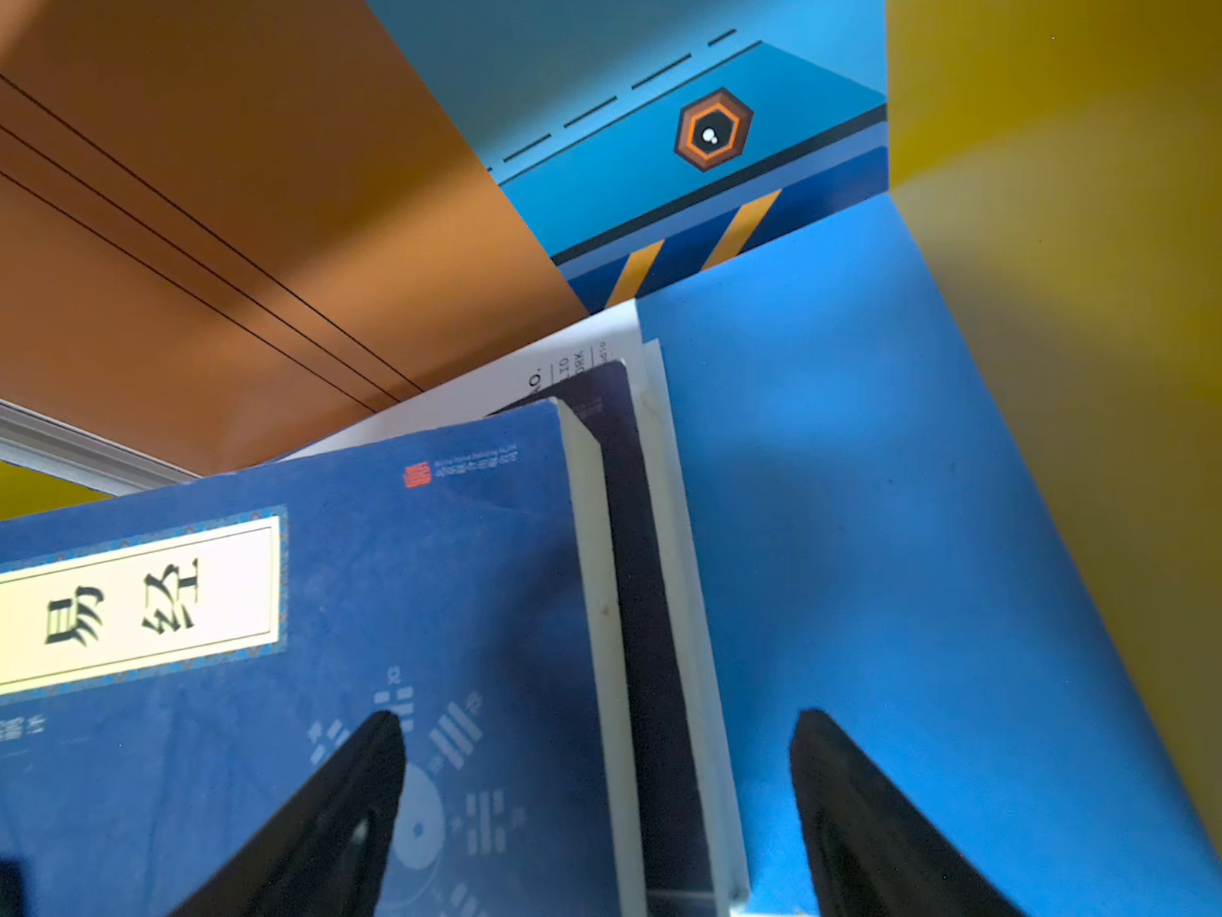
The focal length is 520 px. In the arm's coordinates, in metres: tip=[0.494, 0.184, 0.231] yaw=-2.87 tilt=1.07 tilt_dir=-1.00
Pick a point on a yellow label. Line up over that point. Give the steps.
Yellow label: pixel (172, 600)
Where the gripper would land: (663, 743)
Error right in the picture ≈ -0.112 m
Error up in the picture ≈ 0.032 m
Picture right, in the arm's axes = (cos(yaw), sin(yaw)) = (cos(-2.87), sin(-2.87)) = (-0.963, -0.268)
Picture up, in the arm's axes = (-sin(yaw), cos(yaw)) = (0.268, -0.963)
Move = error right · picture right + error up · picture up = -0.112 · (-0.963, -0.268) + 0.032 · (0.268, -0.963) = (0.116, -0.001) m
New position = tip + move = (0.494, 0.184) + (0.116, -0.001) = (0.610, 0.183) m
Length of the move = √(0.116² + (-0.001)²) = 0.116 m
Lined up already (within 0.02 m)? 0.116 ≥ 0.02, so no
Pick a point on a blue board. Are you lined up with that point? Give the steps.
Blue board: pixel (897, 600)
Where the gripper would land: (663, 743)
Error right in the picture ≈ 0.056 m
Error up in the picture ≈ 0.031 m
Picture right, in the arm's axes = (cos(yaw), sin(yaw)) = (cos(-2.87), sin(-2.87)) = (-0.963, -0.268)
Picture up, in the arm's axes = (-sin(yaw), cos(yaw)) = (0.268, -0.963)
Move = error right · picture right + error up · picture up = 0.056 · (-0.963, -0.268) + 0.031 · (0.268, -0.963) = (-0.046, -0.045) m
New position = tip + move = (0.494, 0.184) + (-0.046, -0.045) = (0.448, 0.139) m
Length of the move = √((-0.046)² + (-0.045)²) = 0.064 m
Lined up (within 0.02 m)? 0.064 ≥ 0.02, so no
